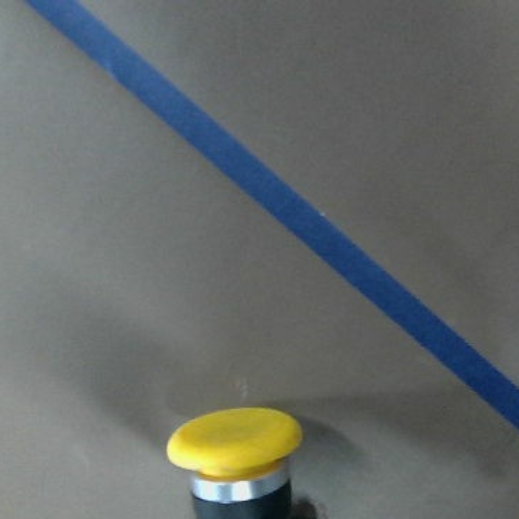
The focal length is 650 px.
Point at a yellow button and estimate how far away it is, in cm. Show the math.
Location: (230, 444)
Edge pixels: (168, 444), (299, 444)
Span in the image = 299 - 168 = 131 px
Real span ~ 4.1 cm
Depth = focal length * real span / span in the image = 650 * 4.1 / 131 = 20.3 cm
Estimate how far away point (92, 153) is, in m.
0.200
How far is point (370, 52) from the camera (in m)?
0.194
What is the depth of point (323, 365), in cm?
20.6
